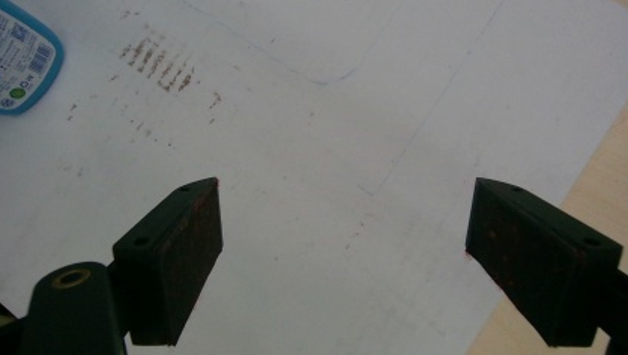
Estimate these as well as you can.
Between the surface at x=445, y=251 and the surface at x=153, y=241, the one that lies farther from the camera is the surface at x=445, y=251.
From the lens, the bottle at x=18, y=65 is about 12 inches away.
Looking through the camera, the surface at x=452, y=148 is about 12 inches away.
